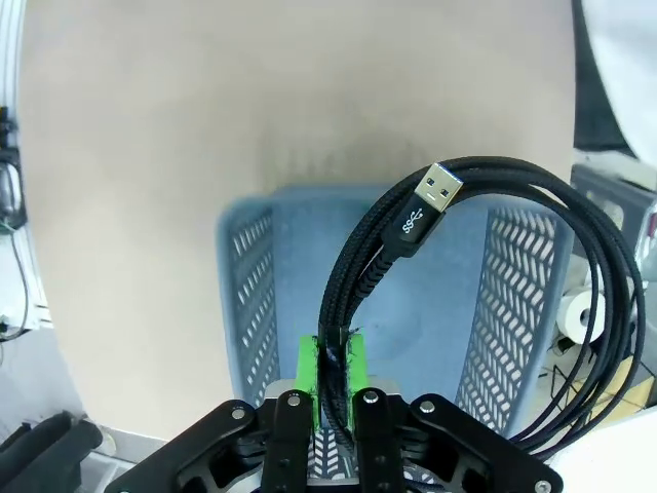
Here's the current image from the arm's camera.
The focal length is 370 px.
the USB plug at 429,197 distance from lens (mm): 116
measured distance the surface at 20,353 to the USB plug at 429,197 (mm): 2044
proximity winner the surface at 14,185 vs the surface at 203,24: surface at 203,24
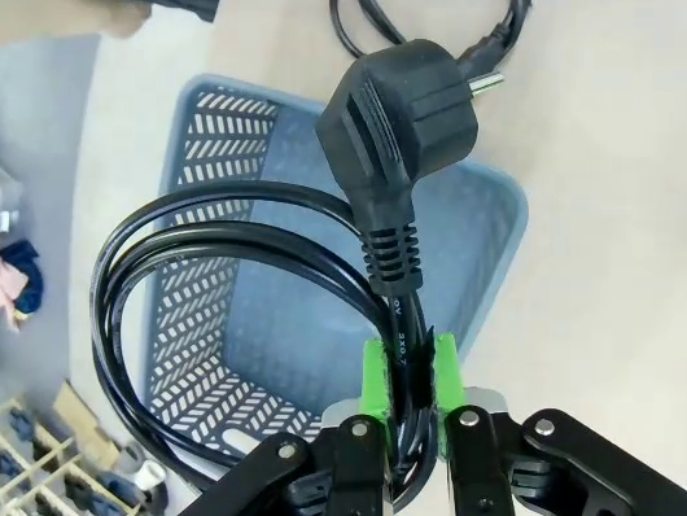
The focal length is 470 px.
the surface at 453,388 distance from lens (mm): 121
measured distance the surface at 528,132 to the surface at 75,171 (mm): 1893
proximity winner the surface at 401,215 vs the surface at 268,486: surface at 268,486
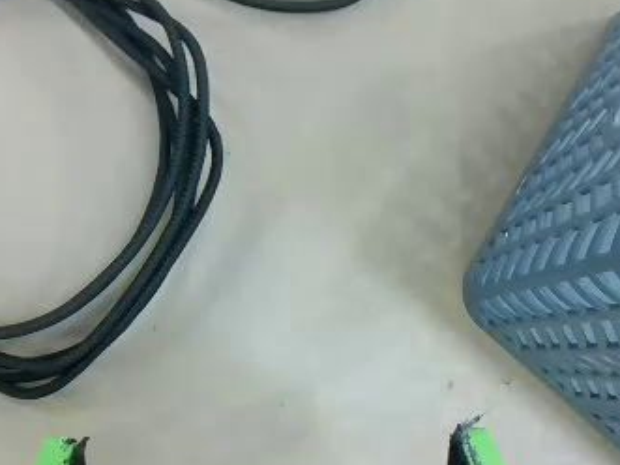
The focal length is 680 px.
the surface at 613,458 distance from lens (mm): 280
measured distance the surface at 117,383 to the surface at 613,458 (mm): 221
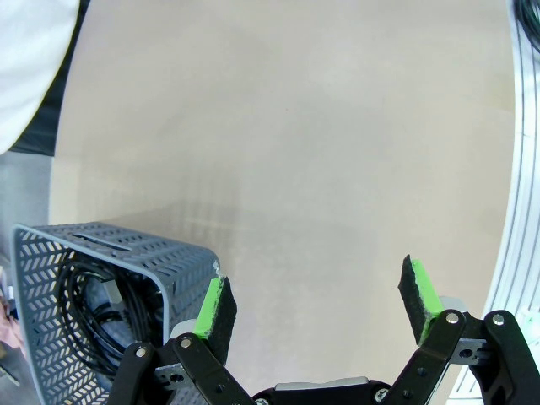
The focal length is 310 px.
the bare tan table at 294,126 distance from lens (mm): 303
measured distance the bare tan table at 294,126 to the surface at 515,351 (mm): 274
